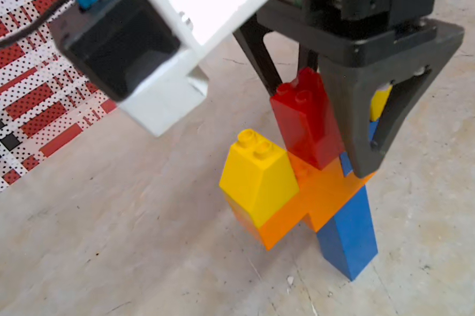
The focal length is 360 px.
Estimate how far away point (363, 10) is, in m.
0.12
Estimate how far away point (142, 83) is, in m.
0.12
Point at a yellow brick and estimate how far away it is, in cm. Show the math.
Pixel: (259, 182)
Edges: (229, 153), (286, 203)
Span in pixels = sqrt((286 - 229)^2 + (203 - 153)^2) = 76 px
Real span ≈ 3.9 cm
Distance from the camera = focal length * real span / span in pixels = 360 * 3.9 / 76 = 18.5 cm
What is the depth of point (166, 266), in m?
0.34
